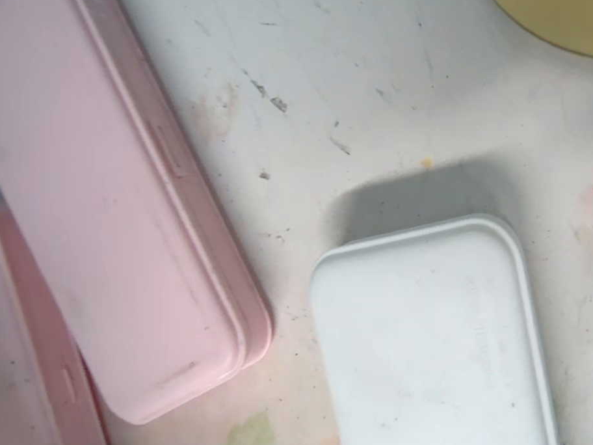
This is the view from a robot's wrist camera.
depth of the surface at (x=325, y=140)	211 millimeters.
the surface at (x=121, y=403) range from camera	244 millimeters.
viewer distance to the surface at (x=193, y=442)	266 millimeters.
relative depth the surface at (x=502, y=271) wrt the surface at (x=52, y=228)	-101 millimeters.
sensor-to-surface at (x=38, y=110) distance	248 millimeters.
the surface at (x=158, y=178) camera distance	222 millimeters.
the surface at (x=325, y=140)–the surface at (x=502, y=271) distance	101 millimeters.
